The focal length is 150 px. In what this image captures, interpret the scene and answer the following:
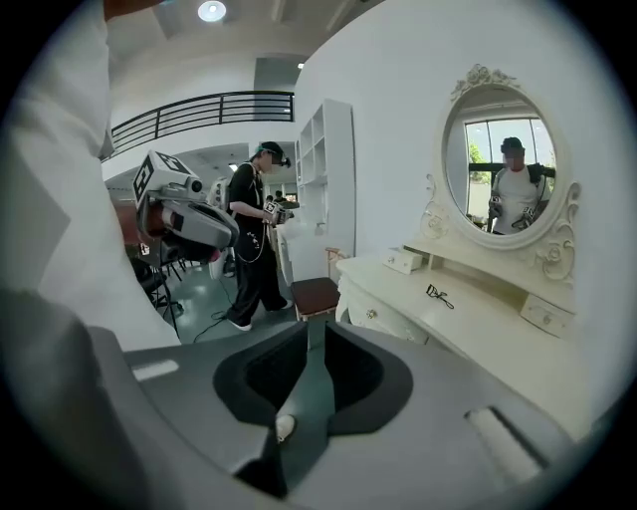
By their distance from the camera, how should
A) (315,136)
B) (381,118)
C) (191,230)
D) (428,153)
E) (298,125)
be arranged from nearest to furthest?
(191,230) → (428,153) → (381,118) → (315,136) → (298,125)

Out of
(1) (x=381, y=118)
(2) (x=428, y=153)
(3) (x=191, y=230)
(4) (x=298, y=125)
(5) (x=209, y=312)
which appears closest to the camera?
(3) (x=191, y=230)

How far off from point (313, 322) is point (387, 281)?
44.02 inches

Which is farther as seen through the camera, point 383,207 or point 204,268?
point 204,268

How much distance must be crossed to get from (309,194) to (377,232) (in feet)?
3.98

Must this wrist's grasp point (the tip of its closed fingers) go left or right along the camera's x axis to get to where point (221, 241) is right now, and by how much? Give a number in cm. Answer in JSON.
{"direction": "left", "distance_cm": 10.3}

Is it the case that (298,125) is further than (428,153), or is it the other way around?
(298,125)

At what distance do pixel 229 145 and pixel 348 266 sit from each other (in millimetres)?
3825

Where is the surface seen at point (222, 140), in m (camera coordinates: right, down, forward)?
(-2.088, -2.443, 2.564)

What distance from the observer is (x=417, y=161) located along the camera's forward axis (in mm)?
685

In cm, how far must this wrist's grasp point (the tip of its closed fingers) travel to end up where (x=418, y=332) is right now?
42.9

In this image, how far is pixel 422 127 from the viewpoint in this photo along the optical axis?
579mm

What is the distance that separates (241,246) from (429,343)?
1214mm

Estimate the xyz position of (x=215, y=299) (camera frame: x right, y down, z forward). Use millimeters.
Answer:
(-1462, 696, 1881)

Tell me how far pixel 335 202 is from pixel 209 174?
495.6 centimetres

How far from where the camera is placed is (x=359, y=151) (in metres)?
1.15

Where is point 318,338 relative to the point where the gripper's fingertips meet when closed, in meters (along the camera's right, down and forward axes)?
(0.027, 0.739, 1.151)

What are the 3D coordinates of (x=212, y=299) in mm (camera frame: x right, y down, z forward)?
(-1512, 699, 1874)

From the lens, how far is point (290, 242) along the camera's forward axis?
125.5 cm

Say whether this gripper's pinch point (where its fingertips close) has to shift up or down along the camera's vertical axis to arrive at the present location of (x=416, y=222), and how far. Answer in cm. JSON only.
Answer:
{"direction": "up", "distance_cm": 22.3}

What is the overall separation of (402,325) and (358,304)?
0.23m

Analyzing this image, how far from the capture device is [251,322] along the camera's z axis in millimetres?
1474

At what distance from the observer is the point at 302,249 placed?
130.4 cm

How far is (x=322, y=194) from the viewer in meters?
2.07

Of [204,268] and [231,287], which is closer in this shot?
[231,287]

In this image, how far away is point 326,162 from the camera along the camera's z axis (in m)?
1.17

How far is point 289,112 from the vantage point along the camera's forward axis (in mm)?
2911
